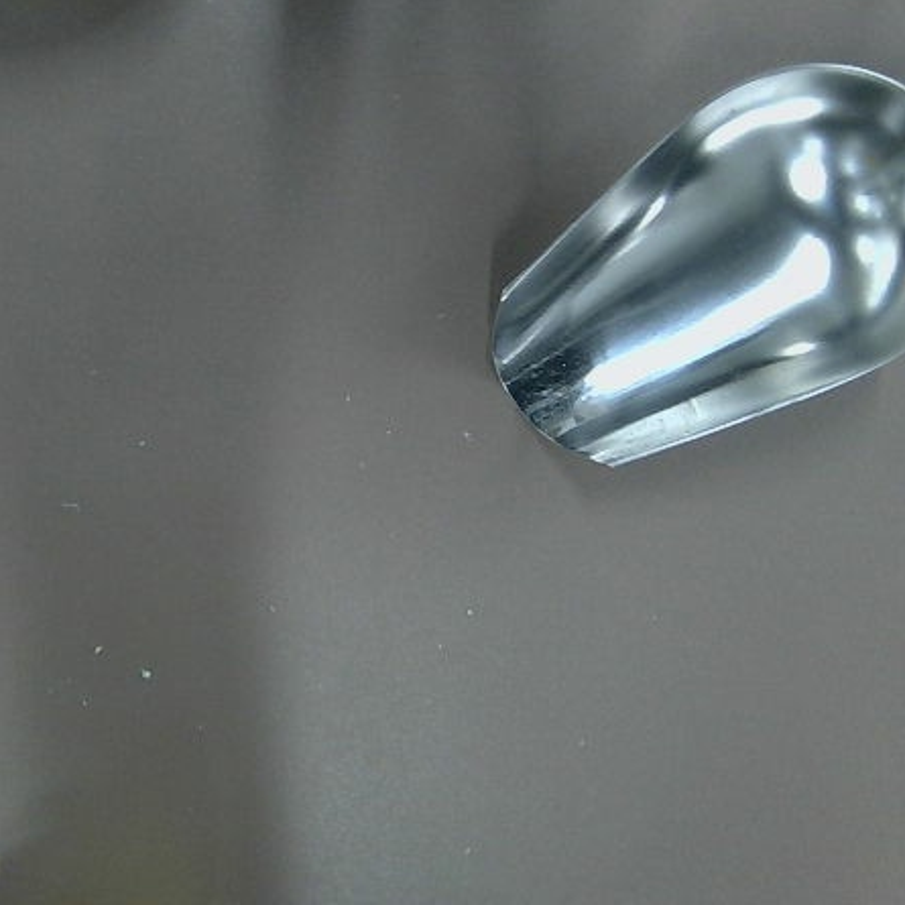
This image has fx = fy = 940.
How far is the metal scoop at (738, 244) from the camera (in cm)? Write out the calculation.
Actual size ≈ 9.6 cm
Endpoints: (679, 126), (813, 393)
Size in the image = sqrt((813 - 679)^2 + (393 - 126)^2) = 299 px
Distance from the camera = focal length * actual size / size in the image = 940 * 9.6 / 299 = 30.2 cm
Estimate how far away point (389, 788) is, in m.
0.335
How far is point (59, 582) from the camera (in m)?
0.335
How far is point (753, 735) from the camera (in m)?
0.332
